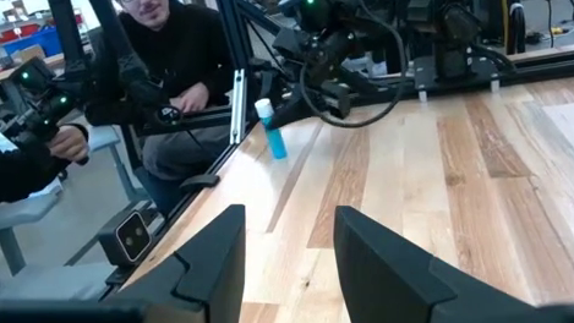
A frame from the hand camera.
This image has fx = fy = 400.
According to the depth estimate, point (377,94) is 729 mm from the camera.
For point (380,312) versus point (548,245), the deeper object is point (548,245).
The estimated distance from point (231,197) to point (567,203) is 357 mm.
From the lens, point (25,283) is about 735 mm away.
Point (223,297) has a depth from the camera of 71 mm.
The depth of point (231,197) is 529 mm.
